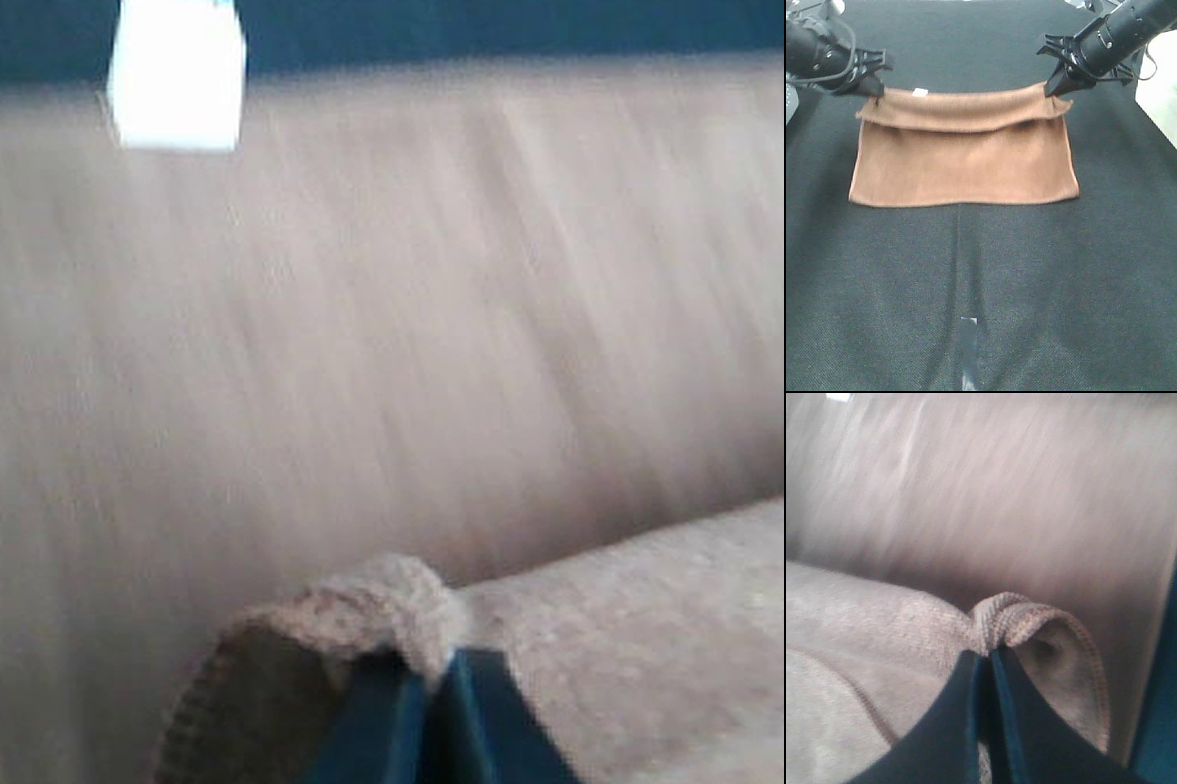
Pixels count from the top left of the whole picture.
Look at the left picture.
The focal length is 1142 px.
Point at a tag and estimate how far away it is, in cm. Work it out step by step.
Location: (177, 28)
Edges: (112, 57), (245, 72)
Span in the image = sqrt((245 - 112)^2 + (72 - 57)^2) = 134 px
Real span ≈ 3.2 cm
Distance from the camera = focal length * real span / span in the image = 1142 * 3.2 / 134 = 27.3 cm
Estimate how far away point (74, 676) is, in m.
0.220
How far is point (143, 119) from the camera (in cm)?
27.0
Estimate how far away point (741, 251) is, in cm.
32.0
